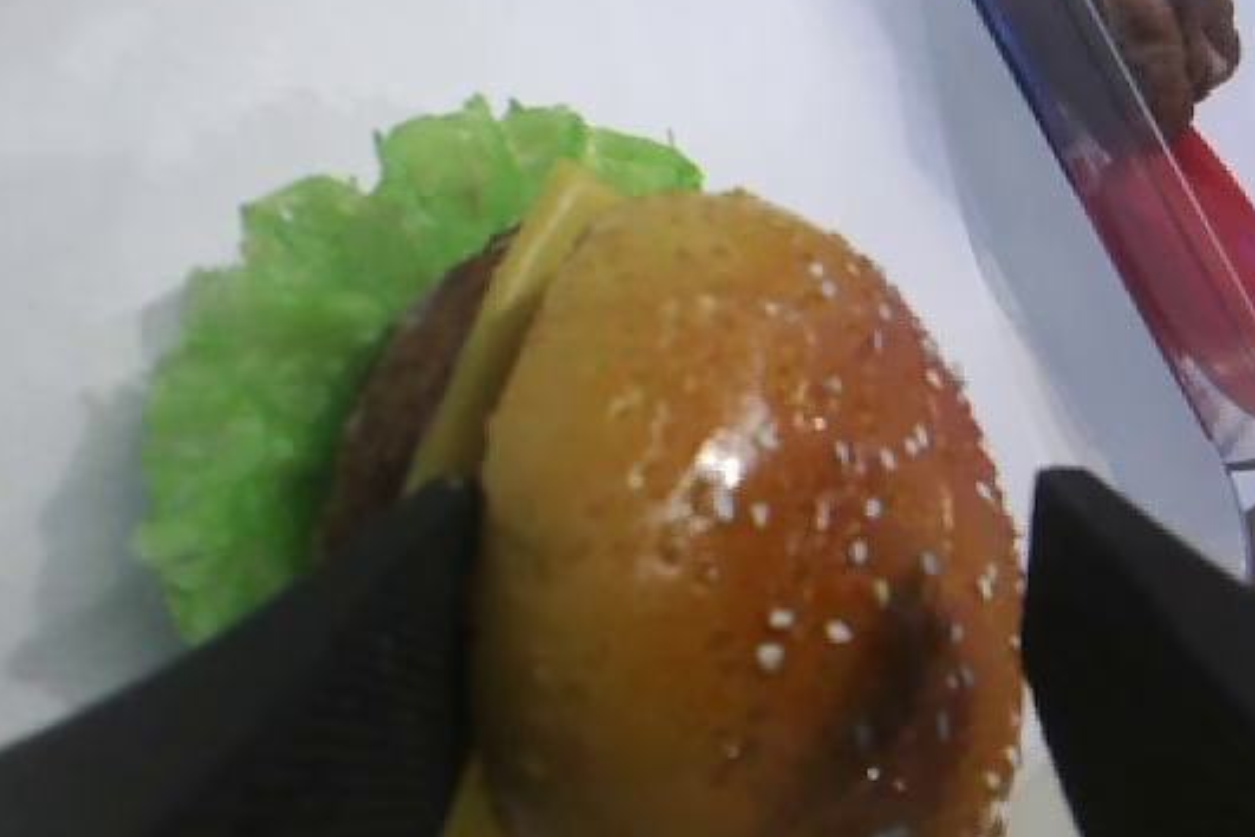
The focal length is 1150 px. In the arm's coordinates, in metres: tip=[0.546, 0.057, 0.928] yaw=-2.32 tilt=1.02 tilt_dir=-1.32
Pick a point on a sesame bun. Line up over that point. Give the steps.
Sesame bun: at (750, 587)
Where the gripper would land: (759, 598)
Error right in the picture ≈ -0.016 m
Error up in the picture ≈ -0.004 m
Picture right, in the arm's axes = (cos(yaw), sin(yaw)) = (cos(-2.32), sin(-2.32)) = (-0.681, -0.732)
Picture up, in the arm's axes = (-sin(yaw), cos(yaw)) = (0.732, -0.681)
Move = error right * picture right + error up * picture up = -0.016 * (-0.681, -0.732) + (-0.004) * (0.732, -0.681) = (0.008, 0.014) m
Goal = tip + move = (0.546, 0.057) + (0.008, 0.014) = (0.554, 0.071) m
Length of the move = sqrt(0.008^2 + 0.014^2) = 0.016 m
Lined up before moving (within 0.02 m)? 0.016 < 0.02, so yes
